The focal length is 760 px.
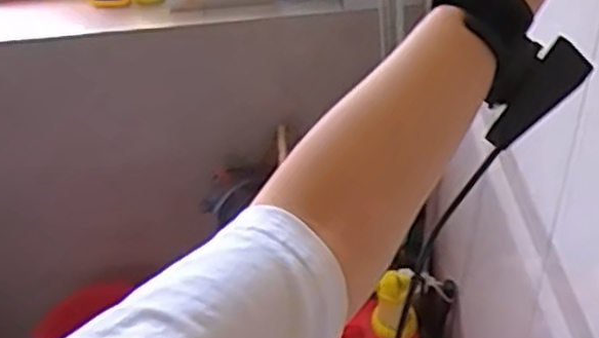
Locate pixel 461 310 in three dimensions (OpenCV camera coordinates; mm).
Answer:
(282, 247, 1295)

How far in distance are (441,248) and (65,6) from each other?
79.1 centimetres

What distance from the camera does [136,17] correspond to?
54.25 inches

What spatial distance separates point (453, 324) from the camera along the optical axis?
1.32 metres

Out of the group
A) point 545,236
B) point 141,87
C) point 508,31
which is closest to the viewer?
point 508,31

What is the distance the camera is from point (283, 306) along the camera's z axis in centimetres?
31.2

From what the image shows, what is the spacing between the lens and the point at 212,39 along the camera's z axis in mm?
1432

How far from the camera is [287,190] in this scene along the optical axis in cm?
36.6

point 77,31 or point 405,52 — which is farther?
point 77,31

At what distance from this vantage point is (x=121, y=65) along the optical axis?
1.50 metres

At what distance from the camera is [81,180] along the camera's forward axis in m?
1.86

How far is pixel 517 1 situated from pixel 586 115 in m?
0.31

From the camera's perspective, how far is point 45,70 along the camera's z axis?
1.46 metres

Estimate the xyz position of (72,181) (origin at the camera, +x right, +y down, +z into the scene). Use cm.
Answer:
(-53.2, 3.0, 185.5)

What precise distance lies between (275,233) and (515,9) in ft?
0.64

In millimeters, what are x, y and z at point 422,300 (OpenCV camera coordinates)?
(229, 245, 1393)

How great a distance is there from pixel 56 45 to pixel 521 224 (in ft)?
3.00

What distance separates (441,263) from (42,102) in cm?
85.1

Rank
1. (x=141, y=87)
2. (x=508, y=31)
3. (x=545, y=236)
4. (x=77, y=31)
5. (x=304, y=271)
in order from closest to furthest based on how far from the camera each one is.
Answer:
(x=304, y=271)
(x=508, y=31)
(x=545, y=236)
(x=77, y=31)
(x=141, y=87)

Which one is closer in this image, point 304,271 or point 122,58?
point 304,271

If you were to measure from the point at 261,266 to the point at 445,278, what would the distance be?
1.03 meters

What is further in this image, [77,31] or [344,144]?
[77,31]

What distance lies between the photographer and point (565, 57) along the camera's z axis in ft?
1.41
